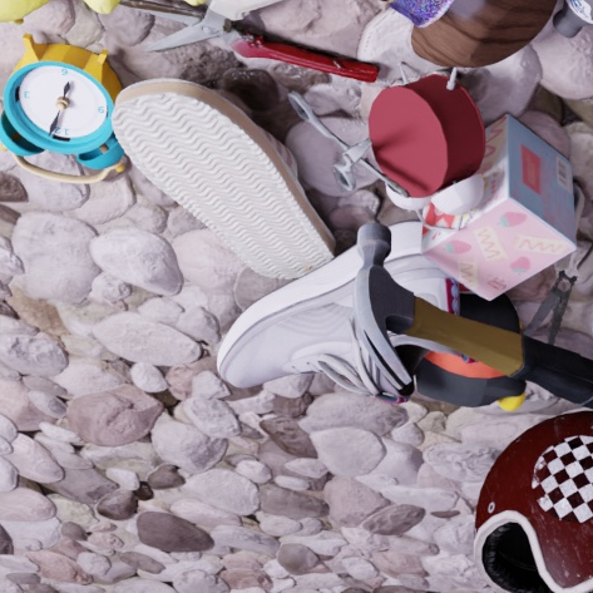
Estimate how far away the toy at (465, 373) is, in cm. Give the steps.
Edge pixels: (470, 292), (470, 407)
True size across the view ≈ 10.0 cm
Apparent size = 407 - 292 = 115 px
Focal length ≈ 1150 px
Distance = focal length · true size / apparent size = 1150 · 10.0 / 115 = 100.0 cm
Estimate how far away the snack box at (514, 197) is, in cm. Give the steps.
Edge pixels: (559, 152), (457, 280)
True size across the view ≈ 12.7 cm
Apparent size = √((559 - 457)² + (280 - 152)²) = 164 px
Distance = focal length · true size / apparent size = 1150 · 12.7 / 164 = 89.1 cm
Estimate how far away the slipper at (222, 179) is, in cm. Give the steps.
Edge pixels: (125, 87), (328, 262)
True size across the view ≈ 21.4 cm
Apparent size = √((328 - 125)² + (262 - 87)²) = 268 px
Distance = focal length · true size / apparent size = 1150 · 21.4 / 268 = 91.8 cm
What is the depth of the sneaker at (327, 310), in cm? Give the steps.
Edge pixels: (216, 371), (420, 227)
True size across the view ≈ 21.1 cm
Apparent size = √((420 - 216)² + (371 - 227)²) = 250 px
Distance = focal length · true size / apparent size = 1150 · 21.1 / 250 = 97.1 cm
